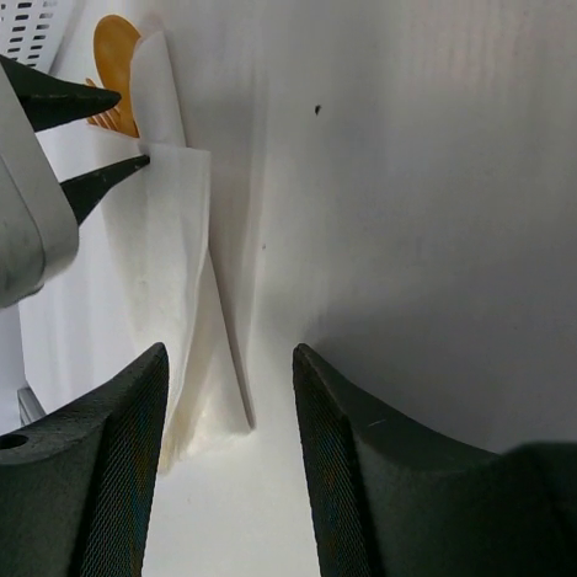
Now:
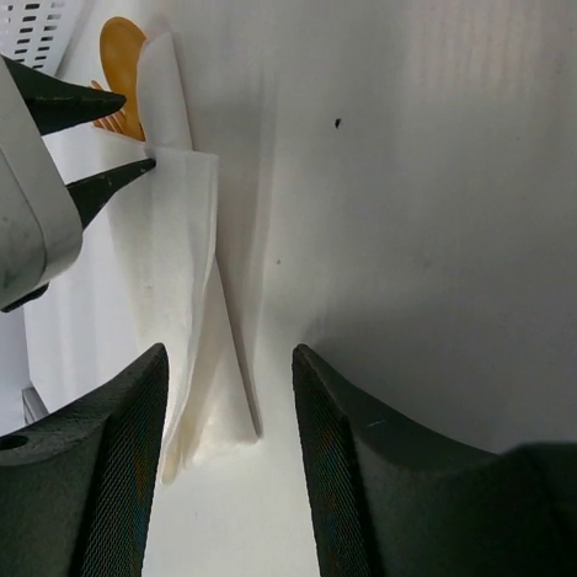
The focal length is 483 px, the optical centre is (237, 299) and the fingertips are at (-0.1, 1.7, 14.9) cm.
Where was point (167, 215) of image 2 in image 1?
[162, 212]
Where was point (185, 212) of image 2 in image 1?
[178, 208]
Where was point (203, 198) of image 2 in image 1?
[196, 195]
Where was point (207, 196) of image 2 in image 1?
[200, 192]
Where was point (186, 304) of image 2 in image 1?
[180, 299]
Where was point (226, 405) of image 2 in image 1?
[220, 398]
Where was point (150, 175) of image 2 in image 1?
[144, 172]
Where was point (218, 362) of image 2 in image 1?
[212, 356]
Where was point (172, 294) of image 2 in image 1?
[167, 290]
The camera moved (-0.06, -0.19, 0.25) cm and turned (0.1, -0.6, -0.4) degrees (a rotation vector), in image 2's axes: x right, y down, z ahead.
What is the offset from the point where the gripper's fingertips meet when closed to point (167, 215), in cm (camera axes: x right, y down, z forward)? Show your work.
Same point in image 1: (162, 212)
Lens distortion: small
Corrected for the turn = (162, 212) rotated by (-0.1, 0.6, 0.4) degrees = (168, 213)
Shift in y = 213 - 215 = -2 px, too small to triangulate
Depth ~ 20.4 cm
Right of the camera = (x - centre x) * depth / focal length = (167 - 237) * 20.4 / 483 = -3.0 cm
Down from the camera = (y - centre y) * depth / focal length = (215 - 299) * 20.4 / 483 = -3.5 cm
From the fingertips = (right, down, depth) - fingertips = (-3.0, -3.5, 20.4) - (-0.1, 1.7, 14.9) = (-2.9, -5.2, 5.5) cm
If I closed now, would that point be between the fingertips? no
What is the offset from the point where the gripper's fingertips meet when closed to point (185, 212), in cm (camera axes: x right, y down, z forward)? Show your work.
Same point in image 1: (178, 208)
Lens distortion: small
Corrected for the turn = (178, 208) rotated by (-0.1, 0.6, 0.4) degrees = (184, 209)
Shift in y = 209 - 212 = -3 px, too small to triangulate
Depth ~ 19.1 cm
Right of the camera = (x - centre x) * depth / focal length = (185 - 237) * 19.1 / 483 = -2.1 cm
Down from the camera = (y - centre y) * depth / focal length = (212 - 299) * 19.1 / 483 = -3.4 cm
From the fingertips = (right, down, depth) - fingertips = (-2.1, -3.4, 19.1) - (-0.1, 1.7, 14.9) = (-2.0, -5.1, 4.2) cm
If I closed now, would that point be between the fingertips? no
